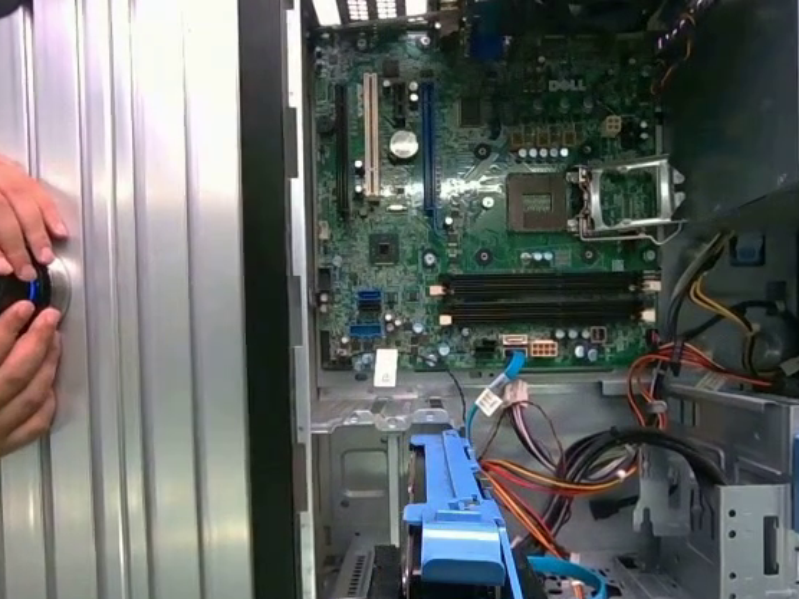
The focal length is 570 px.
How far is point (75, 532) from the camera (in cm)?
43.2
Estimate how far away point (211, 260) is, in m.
0.427
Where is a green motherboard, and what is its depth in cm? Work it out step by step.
Location: (454, 265)
Opposite edges: (486, 61), (486, 368)
Size in pixels = 368 − 61 = 307 px
Real size ≈ 22.0 cm
Distance = focal length × real size / size in pixels = 570 × 22.0 / 307 = 40.8 cm
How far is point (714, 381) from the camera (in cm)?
36.7
